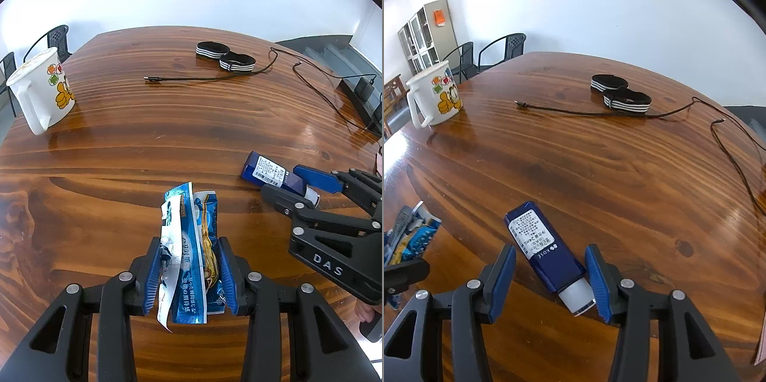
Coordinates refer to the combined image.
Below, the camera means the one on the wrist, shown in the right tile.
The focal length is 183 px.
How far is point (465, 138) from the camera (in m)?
0.224
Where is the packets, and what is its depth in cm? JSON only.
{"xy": [414, 234], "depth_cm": 10.4}
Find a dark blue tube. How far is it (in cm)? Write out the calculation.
Location: (536, 240)
Opposite edges: (534, 271), (567, 247)
Span in pixels = √((567 − 534)² + (271 − 247)²) = 41 px
Physical span ≈ 2.7 cm
Depth = focal length × physical span / span in pixels = 183 × 2.7 / 41 = 12.1 cm
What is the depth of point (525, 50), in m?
1.503
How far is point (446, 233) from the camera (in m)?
0.150
